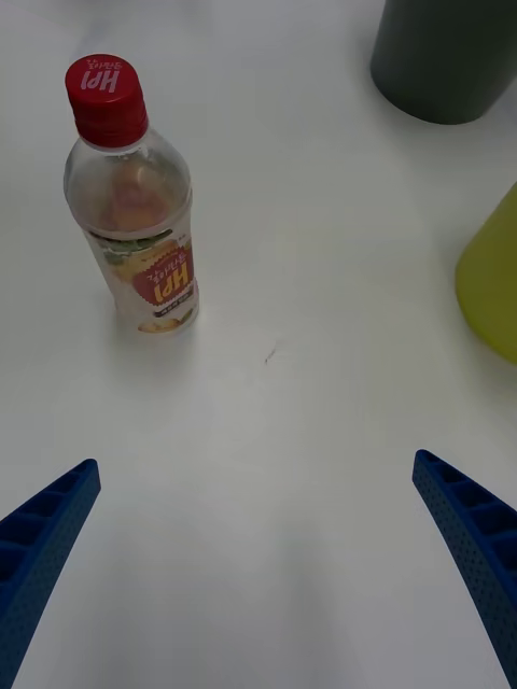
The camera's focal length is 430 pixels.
The bottle near (133, 205) or point (313, 465): which one is farther away from the camera? Point (313, 465).
Find the distance between point (73, 365) and the camera. Give it in centimetres. Round it. 33 cm.
Distance, point (275, 116) to the bottle near (133, 205), in centimetres? Round it. 32 cm.
